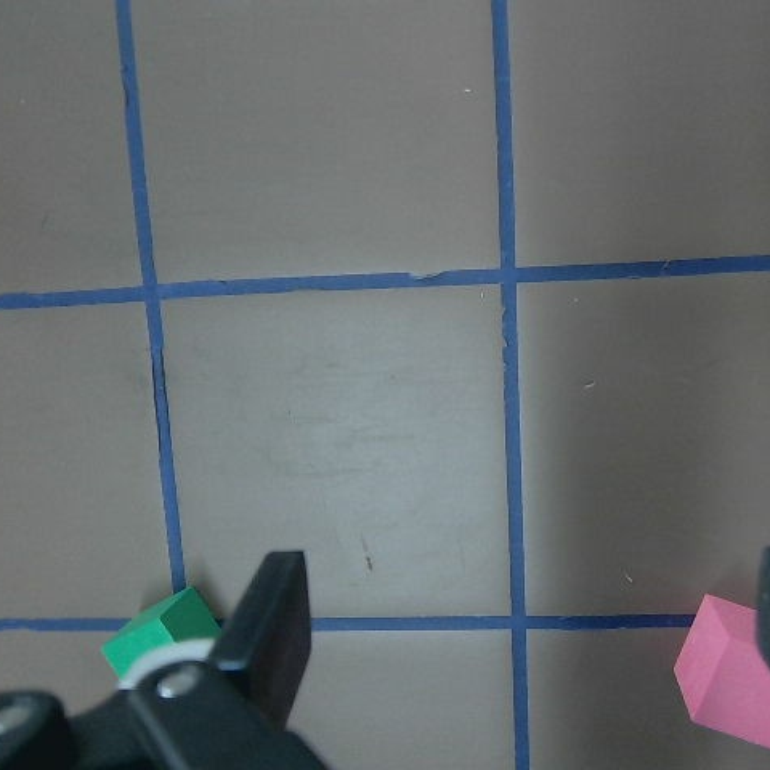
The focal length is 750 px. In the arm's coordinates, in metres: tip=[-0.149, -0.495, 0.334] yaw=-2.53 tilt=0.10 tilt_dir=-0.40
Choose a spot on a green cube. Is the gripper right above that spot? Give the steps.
Green cube: pixel (182, 616)
Where the gripper would land: (534, 378)
Offset right in the image ≈ -0.239 m
Offset up in the image ≈ -0.157 m
Image right, in the arm's axes = (cos(yaw), sin(yaw)) = (cos(-2.53), sin(-2.53)) = (-0.819, -0.574)
Image up, in the arm's axes = (-sin(yaw), cos(yaw)) = (0.574, -0.819)
Move = offset right * image right + offset up * image up = -0.239 * (-0.819, -0.574) + (-0.157) * (0.574, -0.819) = (0.106, 0.266) m
New position = tip + move = (-0.149, -0.495) + (0.106, 0.266) = (-0.043, -0.229) m
Distance to move = sqrt(0.106^2 + 0.266^2) = 0.286 m
Lined up (within 0.02 m)? 0.286 >= 0.02, so no
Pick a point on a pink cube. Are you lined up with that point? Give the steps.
Pink cube: pixel (733, 697)
Where the gripper would land: (534, 378)
Offset right in the image ≈ 0.118 m
Offset up in the image ≈ -0.188 m
Image right, in the arm's axes = (cos(yaw), sin(yaw)) = (cos(-2.53), sin(-2.53)) = (-0.819, -0.574)
Image up, in the arm's axes = (-sin(yaw), cos(yaw)) = (0.574, -0.819)
Move = offset right * image right + offset up * image up = 0.118 * (-0.819, -0.574) + (-0.188) * (0.574, -0.819) = (-0.205, 0.086) m
New position = tip + move = (-0.149, -0.495) + (-0.205, 0.086) = (-0.354, -0.409) m
Distance to move = sqrt((-0.205)^2 + 0.086^2) = 0.222 m
Lined up (within 0.02 m)? 0.222 >= 0.02, so no
